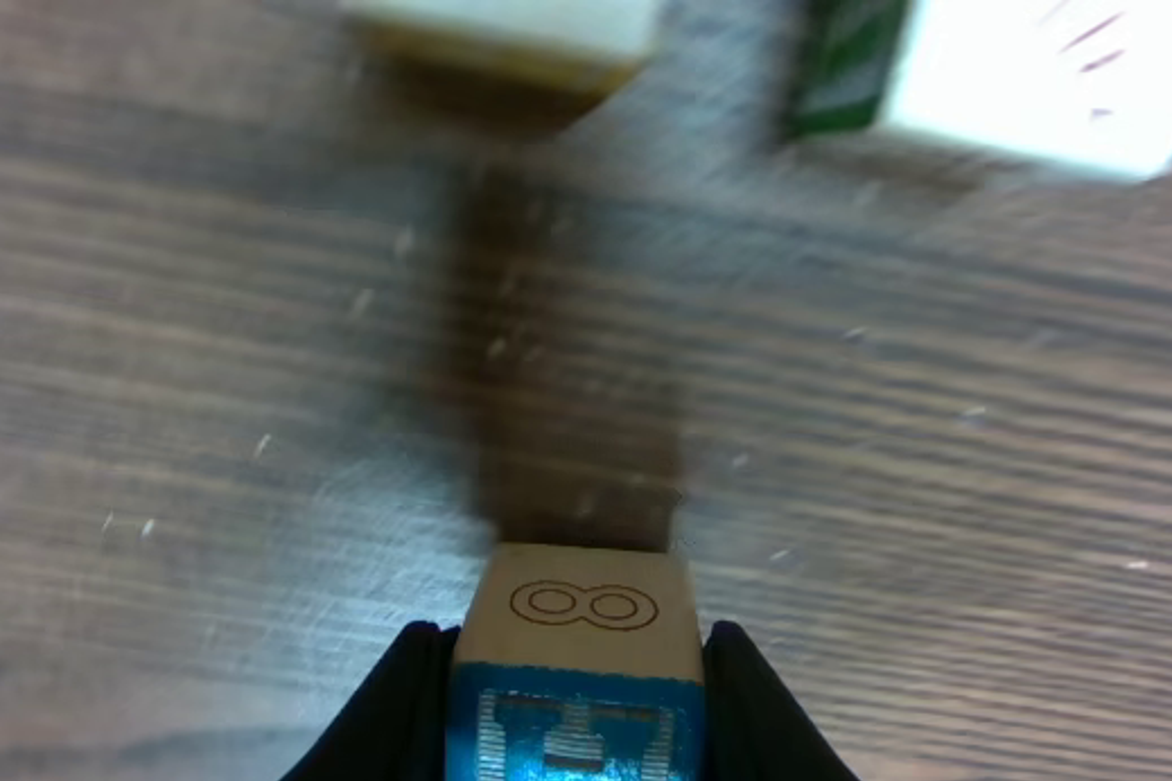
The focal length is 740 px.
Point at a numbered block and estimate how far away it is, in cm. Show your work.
Position in the image: (574, 732)
Endpoints: (451, 677), (700, 684)
Apparent span = √((700 − 451)² + (684 − 677)²) = 249 px
Actual span ≈ 2.6 cm
Depth = focal length × actual span ÷ apparent span = 740 × 2.6 ÷ 249 = 7.7 cm
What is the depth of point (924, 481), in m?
0.12
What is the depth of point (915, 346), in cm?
10.9
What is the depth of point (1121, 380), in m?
0.11
